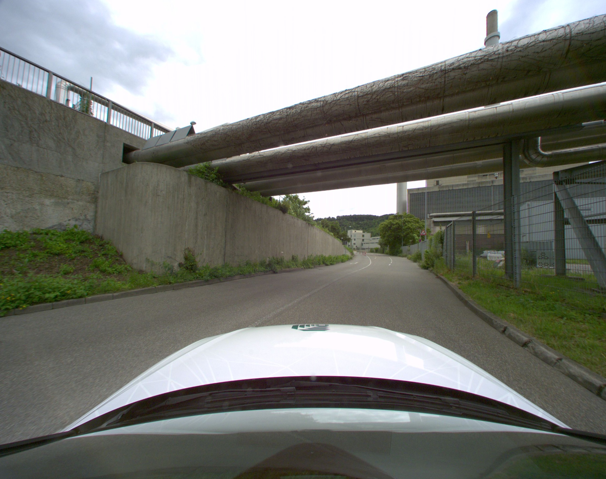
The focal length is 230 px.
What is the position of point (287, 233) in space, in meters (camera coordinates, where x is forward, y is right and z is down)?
(16.63, -1.48, -0.35)

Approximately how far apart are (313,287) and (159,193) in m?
6.60

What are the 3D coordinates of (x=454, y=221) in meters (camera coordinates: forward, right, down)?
(10.81, 7.02, -0.77)

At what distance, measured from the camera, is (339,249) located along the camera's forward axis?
37555 millimetres

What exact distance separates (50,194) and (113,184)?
6.59 feet

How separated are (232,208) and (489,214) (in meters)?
10.6

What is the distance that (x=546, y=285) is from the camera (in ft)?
17.6

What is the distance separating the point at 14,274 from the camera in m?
5.79

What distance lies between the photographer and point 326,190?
45.5ft

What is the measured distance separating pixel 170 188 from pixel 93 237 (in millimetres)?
3605

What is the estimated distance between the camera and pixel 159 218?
836 cm

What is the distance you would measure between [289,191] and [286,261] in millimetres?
4785

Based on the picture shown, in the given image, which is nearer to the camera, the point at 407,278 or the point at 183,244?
the point at 183,244

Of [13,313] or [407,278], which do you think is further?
[407,278]

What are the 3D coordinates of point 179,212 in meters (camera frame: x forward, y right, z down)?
(8.92, -5.03, -1.00)

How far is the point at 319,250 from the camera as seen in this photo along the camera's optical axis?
23565 millimetres

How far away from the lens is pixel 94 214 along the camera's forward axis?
9.67 m

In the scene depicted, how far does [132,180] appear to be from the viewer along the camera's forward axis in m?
8.36

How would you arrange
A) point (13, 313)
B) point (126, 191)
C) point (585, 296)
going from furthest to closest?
point (126, 191) > point (13, 313) > point (585, 296)

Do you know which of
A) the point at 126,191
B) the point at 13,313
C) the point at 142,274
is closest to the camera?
the point at 13,313

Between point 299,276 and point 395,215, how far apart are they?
60.6 meters

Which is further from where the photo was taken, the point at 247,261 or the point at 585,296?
the point at 247,261

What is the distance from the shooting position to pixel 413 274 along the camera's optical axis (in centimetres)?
1255
